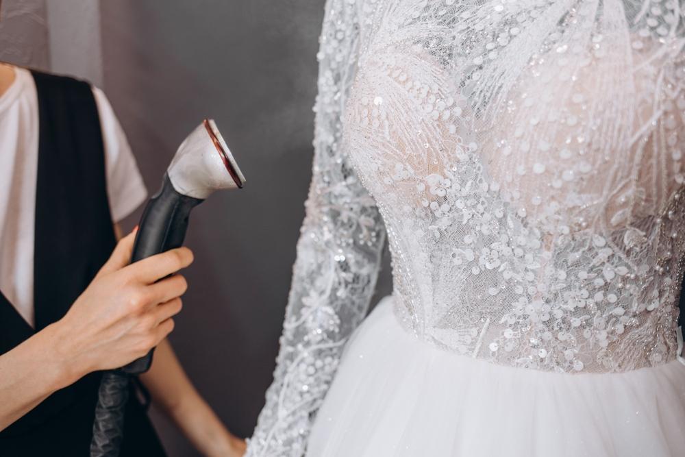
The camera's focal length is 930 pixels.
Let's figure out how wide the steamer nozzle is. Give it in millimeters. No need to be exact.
80 mm
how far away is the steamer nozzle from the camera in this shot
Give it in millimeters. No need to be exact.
940 mm
